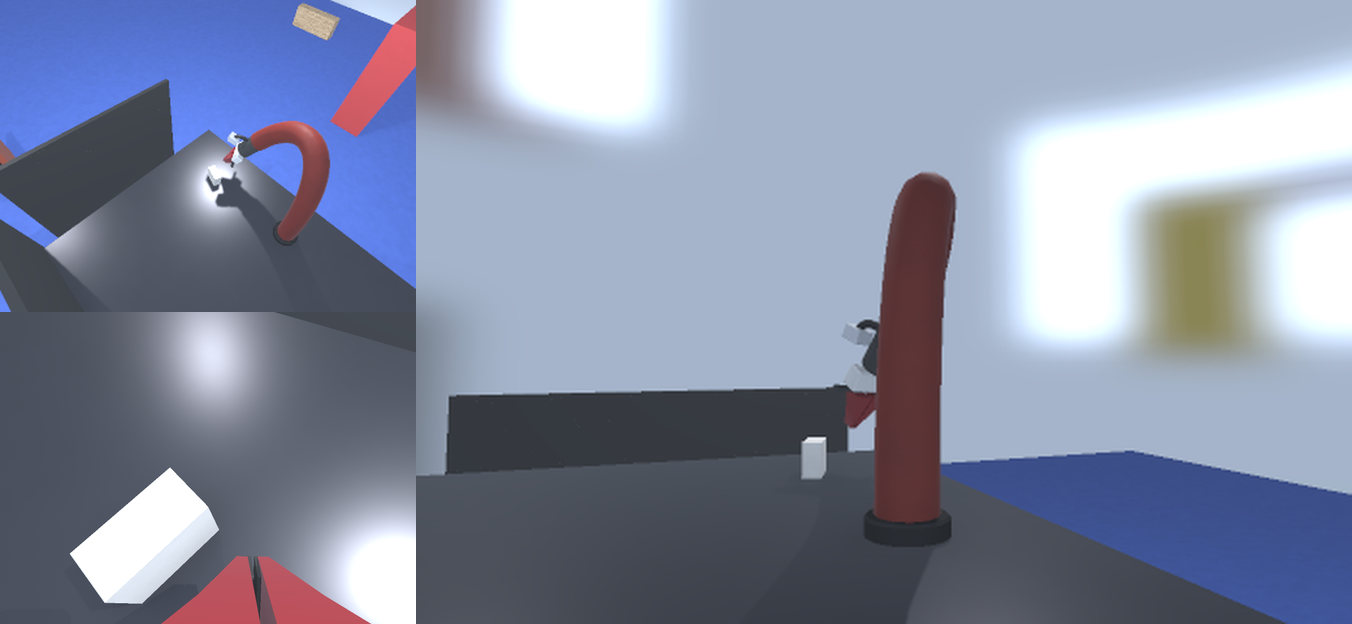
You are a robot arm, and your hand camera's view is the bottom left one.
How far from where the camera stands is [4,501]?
0.235 meters

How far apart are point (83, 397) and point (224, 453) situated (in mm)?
123

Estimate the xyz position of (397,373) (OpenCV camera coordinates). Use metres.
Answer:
(0.140, -0.070, 0.233)

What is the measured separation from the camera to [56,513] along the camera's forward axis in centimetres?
22.6

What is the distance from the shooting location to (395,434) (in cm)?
21.5

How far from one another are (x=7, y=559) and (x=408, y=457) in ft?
0.881

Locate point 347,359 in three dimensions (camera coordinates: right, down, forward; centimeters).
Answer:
(10.7, -8.3, 24.3)

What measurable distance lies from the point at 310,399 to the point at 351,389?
31 millimetres

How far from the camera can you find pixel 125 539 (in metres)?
0.157

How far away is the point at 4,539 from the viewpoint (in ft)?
0.733

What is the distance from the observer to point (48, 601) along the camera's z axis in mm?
204

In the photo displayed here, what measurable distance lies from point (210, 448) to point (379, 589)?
13.5 cm

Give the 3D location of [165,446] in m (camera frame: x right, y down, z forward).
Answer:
(-0.030, -0.015, 0.235)

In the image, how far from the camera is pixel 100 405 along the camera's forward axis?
0.842ft

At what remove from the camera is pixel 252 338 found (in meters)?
0.263

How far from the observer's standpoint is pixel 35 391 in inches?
10.66

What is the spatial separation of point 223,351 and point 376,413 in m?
0.125
